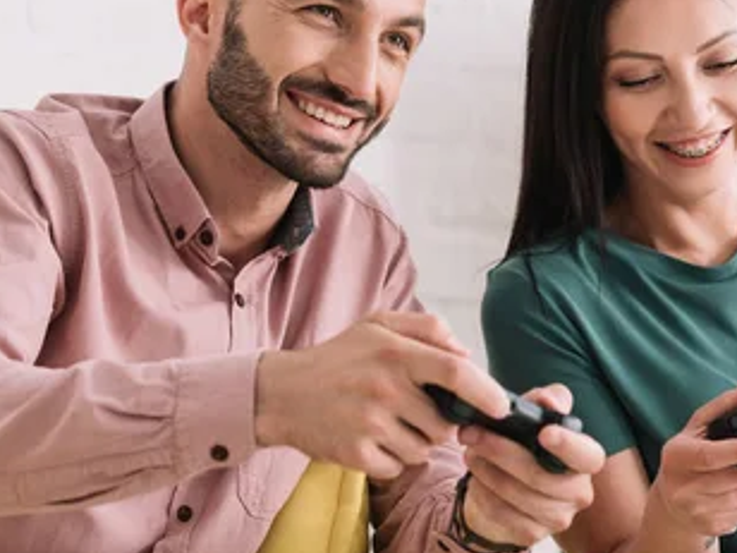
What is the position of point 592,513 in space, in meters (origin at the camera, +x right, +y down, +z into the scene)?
(0.22, 0.23, 1.73)

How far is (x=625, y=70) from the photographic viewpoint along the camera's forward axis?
1.82m

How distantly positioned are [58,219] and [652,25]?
2.08 feet

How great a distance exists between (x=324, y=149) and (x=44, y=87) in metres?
0.97

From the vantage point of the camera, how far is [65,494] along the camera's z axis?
1.27 m

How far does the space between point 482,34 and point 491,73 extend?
0.06 meters

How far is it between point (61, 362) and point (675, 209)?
0.70 metres

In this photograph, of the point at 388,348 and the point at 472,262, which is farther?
the point at 472,262

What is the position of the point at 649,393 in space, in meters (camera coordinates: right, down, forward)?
(0.28, 0.12, 1.78)

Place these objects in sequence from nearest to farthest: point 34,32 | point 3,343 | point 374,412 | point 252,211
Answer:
point 374,412
point 3,343
point 252,211
point 34,32

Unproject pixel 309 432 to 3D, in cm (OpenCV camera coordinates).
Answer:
(-4, 10, 121)

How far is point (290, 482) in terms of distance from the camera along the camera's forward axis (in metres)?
1.65

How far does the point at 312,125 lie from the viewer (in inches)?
62.9

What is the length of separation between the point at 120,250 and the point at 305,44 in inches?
9.5

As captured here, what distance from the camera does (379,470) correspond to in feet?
3.94

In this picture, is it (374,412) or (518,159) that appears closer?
(374,412)

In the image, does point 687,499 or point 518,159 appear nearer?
point 687,499

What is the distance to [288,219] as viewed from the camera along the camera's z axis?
1.68 m

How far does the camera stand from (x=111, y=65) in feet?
8.21

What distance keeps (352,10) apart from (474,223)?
115cm

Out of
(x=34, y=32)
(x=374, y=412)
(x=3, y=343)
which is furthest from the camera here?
(x=34, y=32)

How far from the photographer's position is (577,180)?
187 cm

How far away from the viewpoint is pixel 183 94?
5.52ft
